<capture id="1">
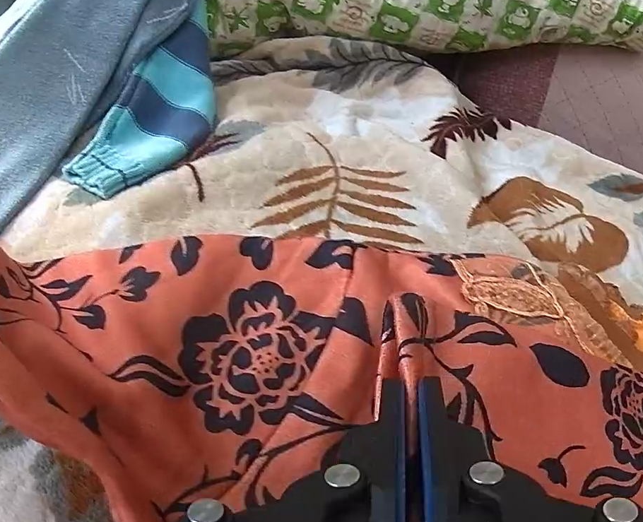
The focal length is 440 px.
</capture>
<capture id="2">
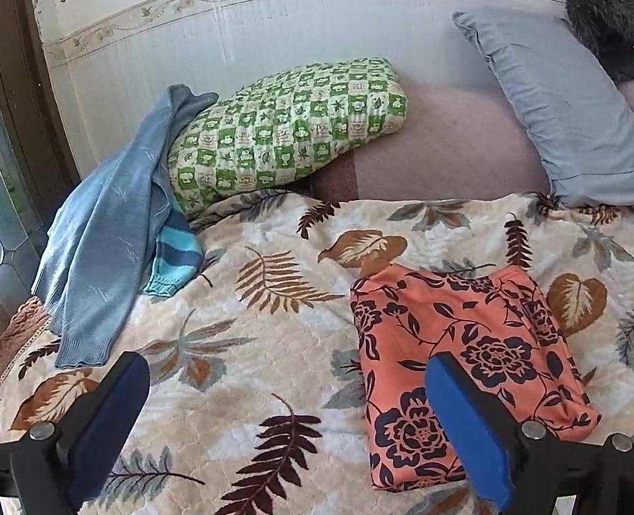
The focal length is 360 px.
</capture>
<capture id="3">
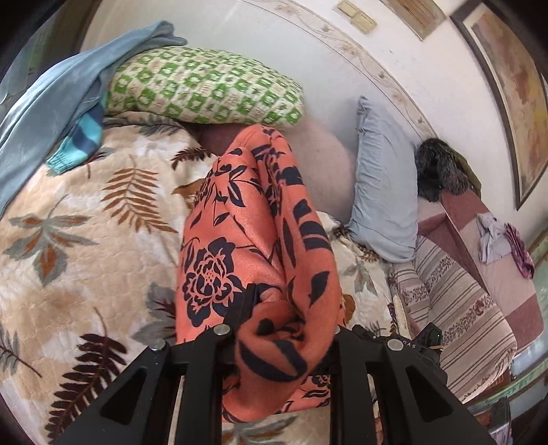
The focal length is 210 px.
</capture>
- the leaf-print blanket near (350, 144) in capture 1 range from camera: 33.5cm.
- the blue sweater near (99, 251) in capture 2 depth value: 55.9cm.
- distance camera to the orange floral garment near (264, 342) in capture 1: 19.0cm.
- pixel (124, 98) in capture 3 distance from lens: 30.8cm.
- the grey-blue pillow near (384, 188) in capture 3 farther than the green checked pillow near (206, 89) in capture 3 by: 21.6cm.
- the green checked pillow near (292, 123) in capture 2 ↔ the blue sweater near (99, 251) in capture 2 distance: 43.8cm.
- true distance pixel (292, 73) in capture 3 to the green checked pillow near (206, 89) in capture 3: 45.4cm.
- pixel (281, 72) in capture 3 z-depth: 63.5cm.
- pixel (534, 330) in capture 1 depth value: 19.0cm.
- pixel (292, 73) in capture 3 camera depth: 63.8cm.
